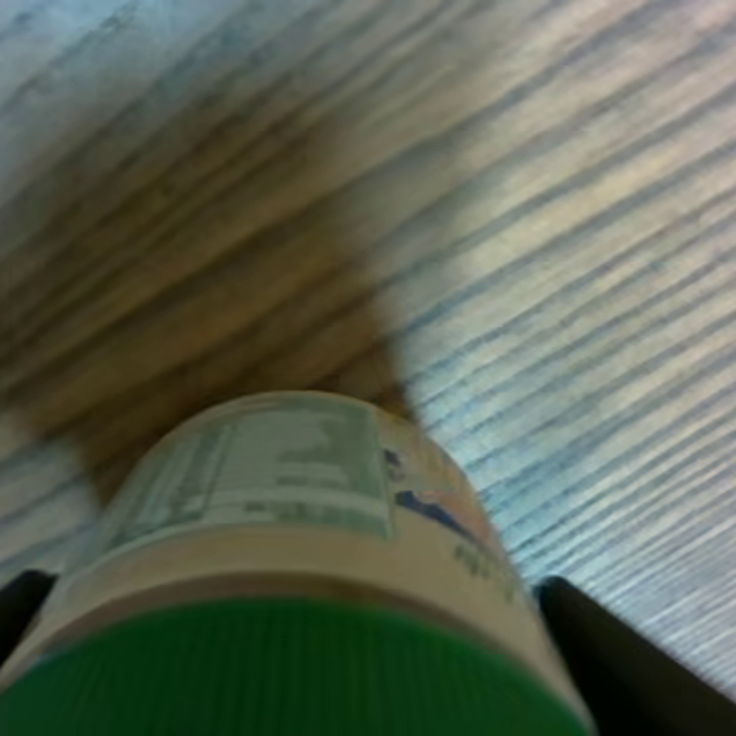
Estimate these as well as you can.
The left-right offset of the green cap with respect to the end effector is 0.3cm to the left.
In camera coordinates, the green cap has a depth of 5.6cm.
